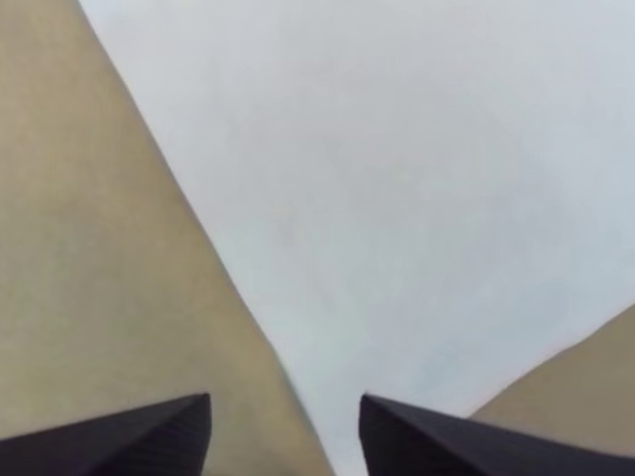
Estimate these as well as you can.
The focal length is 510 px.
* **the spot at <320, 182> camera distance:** 0.202 meters
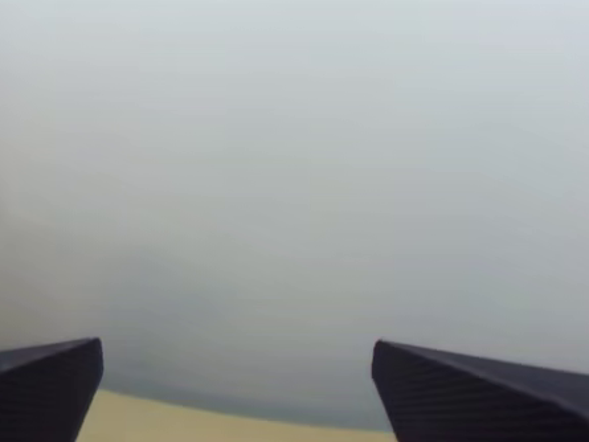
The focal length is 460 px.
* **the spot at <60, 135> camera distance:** 0.585 meters
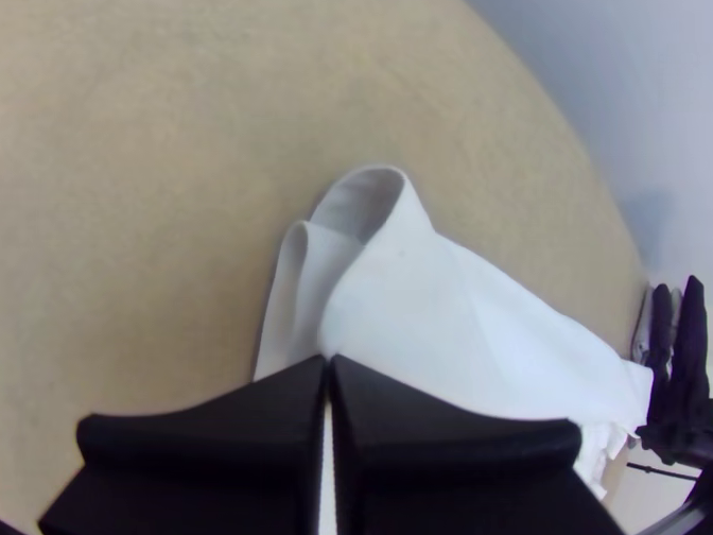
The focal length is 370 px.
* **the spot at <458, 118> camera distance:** 0.226 meters
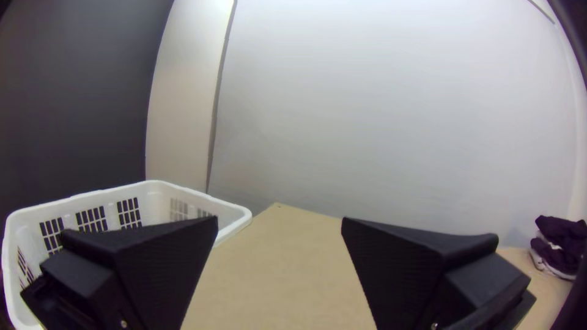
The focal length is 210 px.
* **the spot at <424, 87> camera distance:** 0.510 meters
